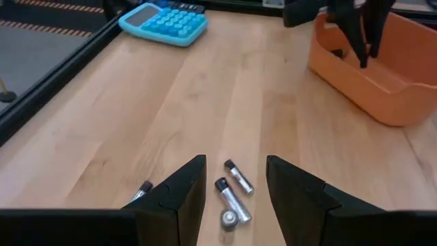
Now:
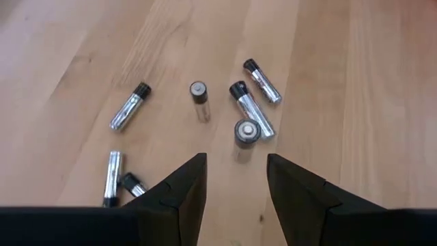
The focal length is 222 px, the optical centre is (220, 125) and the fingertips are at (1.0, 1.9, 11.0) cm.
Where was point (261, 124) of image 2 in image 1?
[240, 212]
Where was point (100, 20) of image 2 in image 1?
[113, 132]
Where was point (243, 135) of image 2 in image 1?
[226, 221]
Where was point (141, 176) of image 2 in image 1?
out of view
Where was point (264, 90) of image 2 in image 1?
[241, 183]
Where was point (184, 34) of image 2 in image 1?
[178, 141]
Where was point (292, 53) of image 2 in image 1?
[259, 154]
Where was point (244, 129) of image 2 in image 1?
[227, 217]
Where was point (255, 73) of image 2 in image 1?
[233, 170]
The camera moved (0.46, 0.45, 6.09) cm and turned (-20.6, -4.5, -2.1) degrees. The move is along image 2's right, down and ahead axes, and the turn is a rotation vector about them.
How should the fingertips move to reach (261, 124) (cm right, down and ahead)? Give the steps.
In image 1: (240, 212)
Lens distortion: small
Corrected for the turn = (240, 212) rotated by (20.6, 4.5, 2.1) degrees = (254, 129)
Parallax in x = 254 − 261 = -7 px, too small to triangulate
Depth ≈ 15.9 cm
Right of the camera = (x − centre x) × depth / focal length = (261 − 220) × 15.9 / 222 = 2.9 cm
Down from the camera = (y − centre y) × depth / focal length = (124 − 125) × 15.9 / 222 = -0.1 cm
From the fingertips = (right, down, depth) − fingertips = (2.9, -0.1, 15.9) − (1.0, 1.9, 11.0) = (1.9, -2.0, 4.9) cm
Between the fingers? no
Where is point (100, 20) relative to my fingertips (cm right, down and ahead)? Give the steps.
In image 1: (113, 132)
Lens distortion: small
Corrected for the turn = (113, 132) rotated by (20.6, 4.5, 2.1) degrees = (130, 47)
Parallax in x = 130 − 100 = 30 px
Pixels from centre = 130 − 220 = -90 px
Depth = (focal length × move right − pixels from centre × move ahead) / parallax = (222 × 0.46 − (-90) × 6.09) / 30 = (102.12 − (-548.1)) / 30 = 650.22 / 30 = 21.7 cm
Right of the camera ≈ -11.9 cm
Down from the camera ≈ -10.4 cm
From the fingertips = (right, down, depth) − fingertips = (-11.9, -10.4, 21.7) − (1.0, 1.9, 11.0) = (-12.9, -12.3, 10.7) cm
Between the fingers? no
